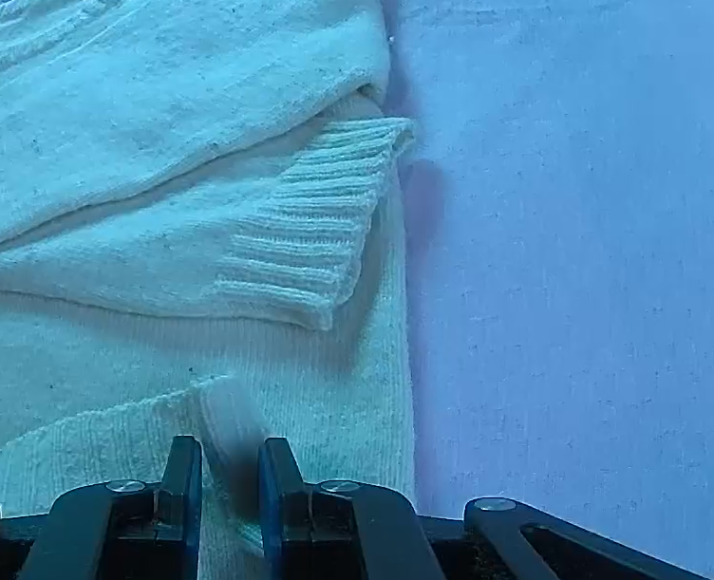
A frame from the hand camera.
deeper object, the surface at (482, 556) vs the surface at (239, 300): The surface at (239, 300)
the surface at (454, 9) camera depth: 0.266m
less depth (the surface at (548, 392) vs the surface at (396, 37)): The surface at (548, 392)
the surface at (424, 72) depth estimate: 0.246m
